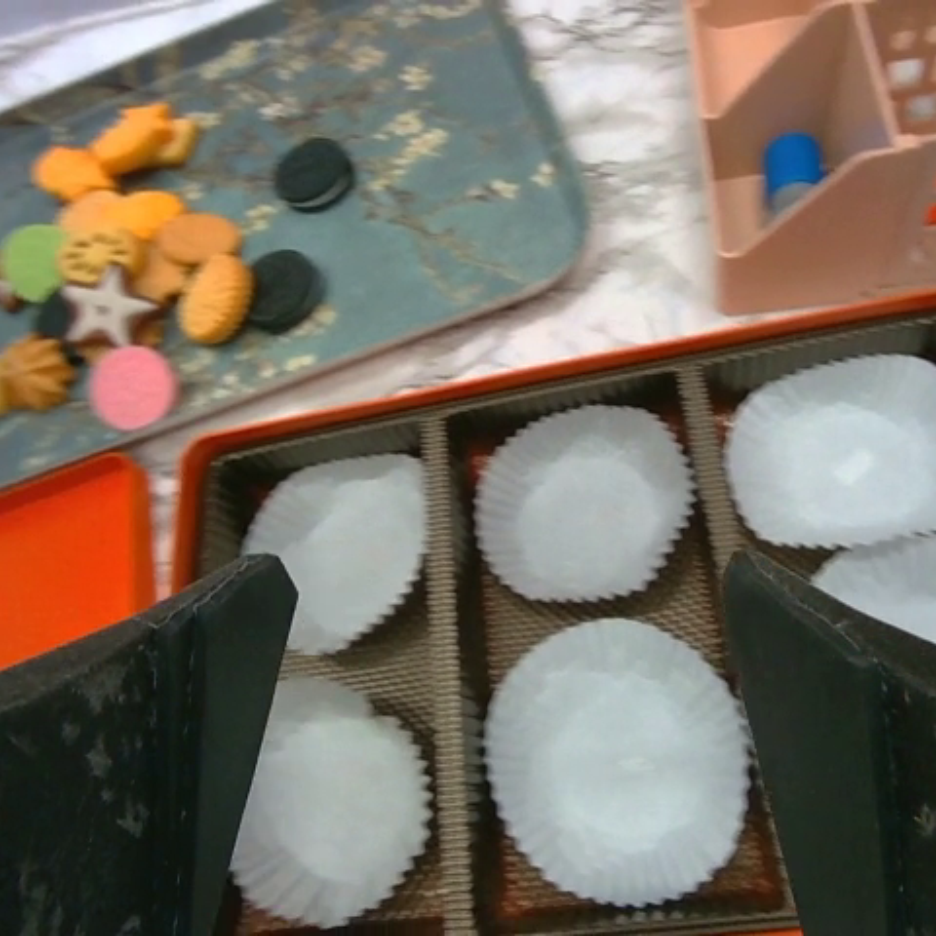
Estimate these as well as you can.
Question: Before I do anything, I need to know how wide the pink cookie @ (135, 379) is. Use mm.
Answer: 44 millimetres

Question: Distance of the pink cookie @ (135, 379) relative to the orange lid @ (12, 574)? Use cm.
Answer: 11.6 centimetres

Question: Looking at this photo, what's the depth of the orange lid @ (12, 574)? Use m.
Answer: 0.382 metres

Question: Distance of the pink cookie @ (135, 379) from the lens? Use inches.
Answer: 15.3 inches

